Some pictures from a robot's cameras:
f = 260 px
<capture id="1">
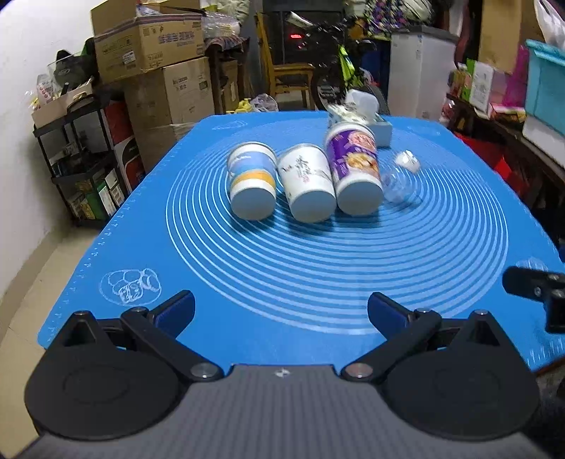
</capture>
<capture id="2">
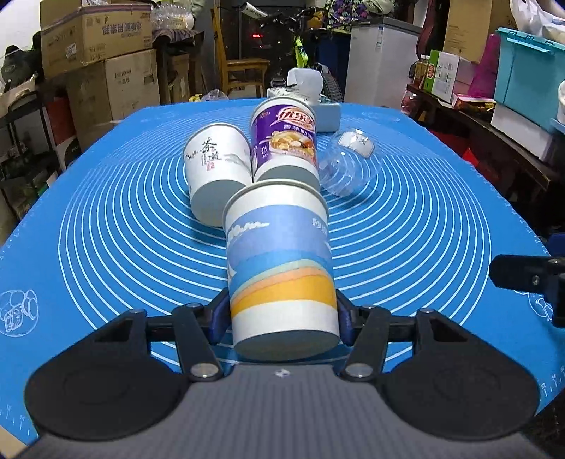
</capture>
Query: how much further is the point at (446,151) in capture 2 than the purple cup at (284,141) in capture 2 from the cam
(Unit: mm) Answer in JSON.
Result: {"value_mm": 174}
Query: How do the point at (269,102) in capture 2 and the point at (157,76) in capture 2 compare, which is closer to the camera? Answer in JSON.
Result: {"value": "point at (269,102) in capture 2"}
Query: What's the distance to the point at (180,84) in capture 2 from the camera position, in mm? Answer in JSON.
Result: {"value_mm": 1323}
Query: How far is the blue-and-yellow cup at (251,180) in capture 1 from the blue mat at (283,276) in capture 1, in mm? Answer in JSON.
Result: {"value_mm": 108}
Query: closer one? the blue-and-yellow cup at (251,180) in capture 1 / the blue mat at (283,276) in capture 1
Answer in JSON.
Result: {"value": "blue mat"}
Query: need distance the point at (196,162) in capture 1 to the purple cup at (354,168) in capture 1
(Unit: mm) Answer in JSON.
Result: {"value_mm": 282}
